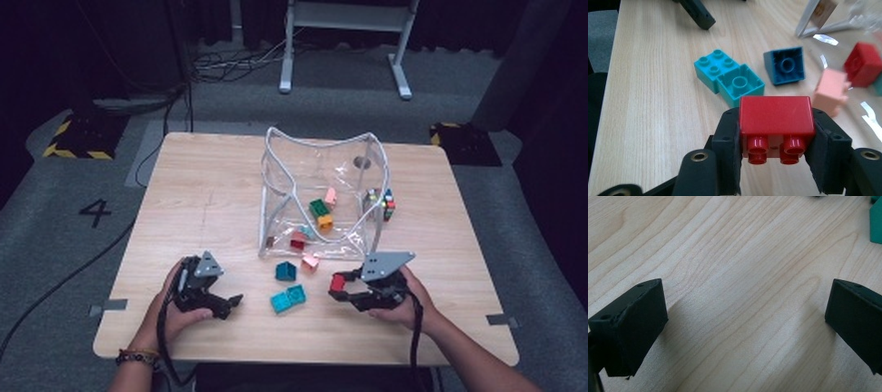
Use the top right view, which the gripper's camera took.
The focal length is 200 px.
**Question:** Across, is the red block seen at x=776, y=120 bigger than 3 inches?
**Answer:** no

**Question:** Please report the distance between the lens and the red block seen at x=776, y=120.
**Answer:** 0.087 metres

